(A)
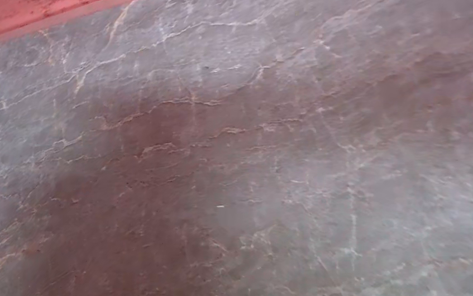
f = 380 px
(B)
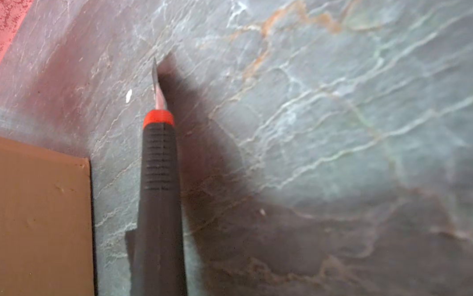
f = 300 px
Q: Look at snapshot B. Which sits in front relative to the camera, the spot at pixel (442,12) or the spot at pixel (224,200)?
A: The spot at pixel (442,12)
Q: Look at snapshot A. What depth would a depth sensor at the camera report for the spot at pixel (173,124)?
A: 35 cm
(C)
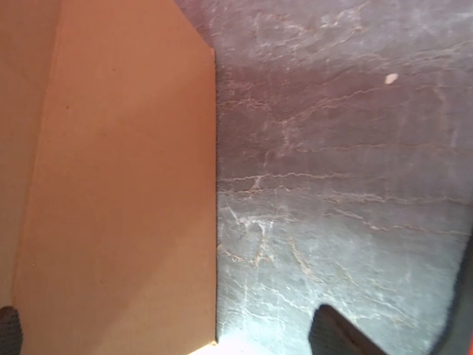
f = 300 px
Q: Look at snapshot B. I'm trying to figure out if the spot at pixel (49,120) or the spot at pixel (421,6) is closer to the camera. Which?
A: The spot at pixel (421,6)
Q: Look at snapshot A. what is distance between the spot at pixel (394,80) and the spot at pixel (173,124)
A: 19 cm
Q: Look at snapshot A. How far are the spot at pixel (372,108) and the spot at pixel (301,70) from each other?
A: 7 cm
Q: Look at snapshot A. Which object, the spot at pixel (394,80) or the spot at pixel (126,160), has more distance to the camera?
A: The spot at pixel (126,160)
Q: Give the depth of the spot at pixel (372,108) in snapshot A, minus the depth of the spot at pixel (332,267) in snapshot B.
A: 16 cm
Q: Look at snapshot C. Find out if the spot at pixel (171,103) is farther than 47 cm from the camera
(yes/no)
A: No
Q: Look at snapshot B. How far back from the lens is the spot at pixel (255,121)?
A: 12 cm
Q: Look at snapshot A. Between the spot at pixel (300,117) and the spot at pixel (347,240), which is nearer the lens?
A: The spot at pixel (347,240)
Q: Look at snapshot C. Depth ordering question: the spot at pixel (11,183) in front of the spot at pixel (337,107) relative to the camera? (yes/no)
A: Yes
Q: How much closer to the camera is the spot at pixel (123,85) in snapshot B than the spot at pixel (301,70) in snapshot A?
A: 11 cm
